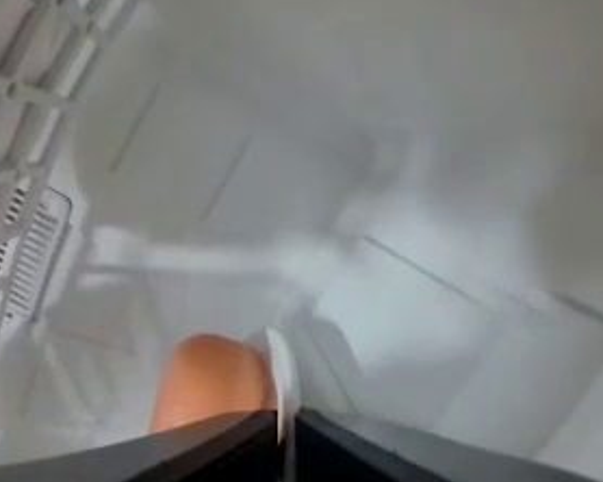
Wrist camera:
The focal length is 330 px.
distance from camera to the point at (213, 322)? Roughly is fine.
217 millimeters
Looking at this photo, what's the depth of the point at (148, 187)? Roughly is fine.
189 millimeters
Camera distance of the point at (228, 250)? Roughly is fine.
209 millimeters
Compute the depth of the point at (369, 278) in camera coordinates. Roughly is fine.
153 millimeters
